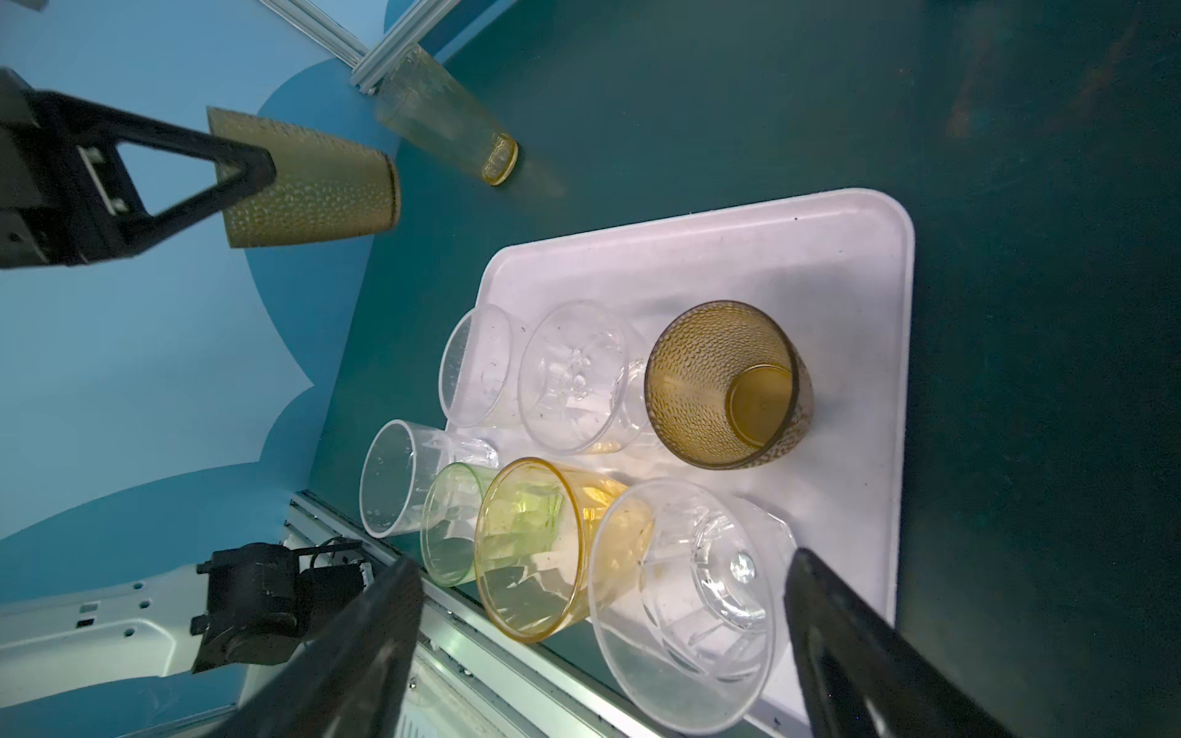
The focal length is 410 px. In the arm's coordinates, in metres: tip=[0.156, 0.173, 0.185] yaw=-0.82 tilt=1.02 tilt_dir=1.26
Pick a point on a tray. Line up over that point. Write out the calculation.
Tray: at (814, 257)
Spot straight below the gripper: (791, 536)
Gap right in the picture ≈ 0.037 m
Gap up in the picture ≈ 0.147 m
Picture right, in the arm's axes = (cos(yaw), sin(yaw)) = (cos(-0.82), sin(-0.82)) = (0.682, -0.731)
Picture up, in the arm's axes = (-sin(yaw), cos(yaw)) = (0.731, 0.682)
Move = gap right · picture right + gap up · picture up = 0.037 · (0.682, -0.731) + 0.147 · (0.731, 0.682) = (0.133, 0.073) m
New position = tip + move = (0.156, 0.173) + (0.133, 0.073) = (0.289, 0.246) m
Distance to move = √(0.133² + 0.073²) = 0.152 m
Lined up before moving (within 0.02 m)? 0.152 ≥ 0.02, so no
